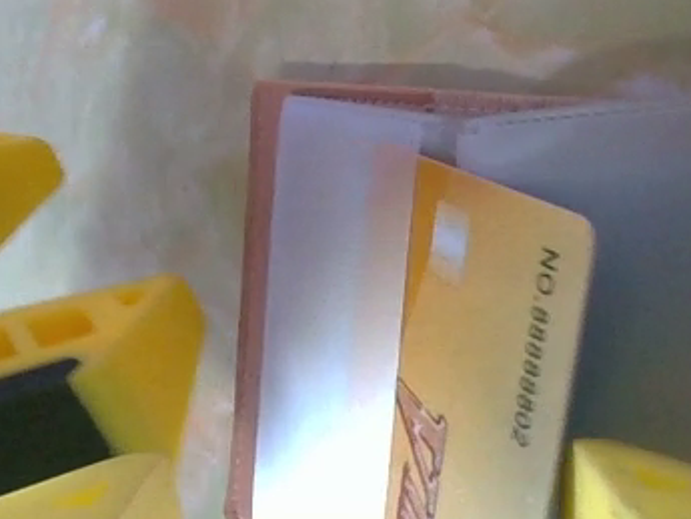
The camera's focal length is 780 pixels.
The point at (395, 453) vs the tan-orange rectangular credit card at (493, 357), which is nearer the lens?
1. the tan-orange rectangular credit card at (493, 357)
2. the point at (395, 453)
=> 1
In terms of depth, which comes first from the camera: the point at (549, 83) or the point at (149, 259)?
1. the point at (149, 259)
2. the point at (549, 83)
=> 2
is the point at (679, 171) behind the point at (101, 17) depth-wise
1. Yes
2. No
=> 2
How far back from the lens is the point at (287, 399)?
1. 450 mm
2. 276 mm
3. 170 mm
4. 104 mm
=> 3
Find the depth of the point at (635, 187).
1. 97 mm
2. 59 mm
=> 1
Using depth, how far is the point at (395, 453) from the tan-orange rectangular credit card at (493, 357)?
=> 32 mm
